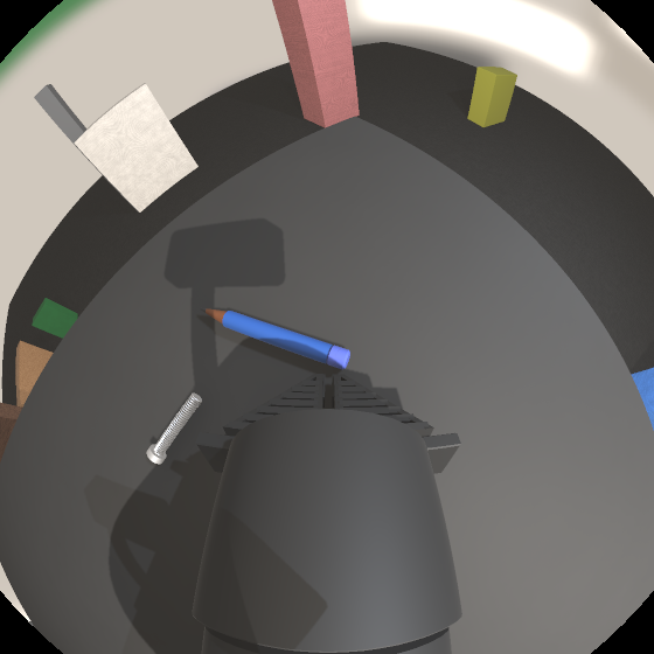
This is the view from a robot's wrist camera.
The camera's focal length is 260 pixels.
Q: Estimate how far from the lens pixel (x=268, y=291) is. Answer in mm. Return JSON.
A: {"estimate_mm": 157}
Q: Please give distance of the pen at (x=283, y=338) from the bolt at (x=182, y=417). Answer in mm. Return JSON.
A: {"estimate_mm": 77}
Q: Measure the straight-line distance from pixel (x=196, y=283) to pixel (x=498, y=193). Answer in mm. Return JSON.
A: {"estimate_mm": 1797}
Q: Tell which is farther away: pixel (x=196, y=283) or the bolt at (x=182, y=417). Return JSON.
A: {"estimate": "pixel (x=196, y=283)"}
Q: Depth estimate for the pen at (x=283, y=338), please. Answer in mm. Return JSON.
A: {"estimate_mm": 134}
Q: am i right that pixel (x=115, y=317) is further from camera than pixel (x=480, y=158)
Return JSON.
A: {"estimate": false}
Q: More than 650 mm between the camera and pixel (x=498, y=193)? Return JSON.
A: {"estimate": true}
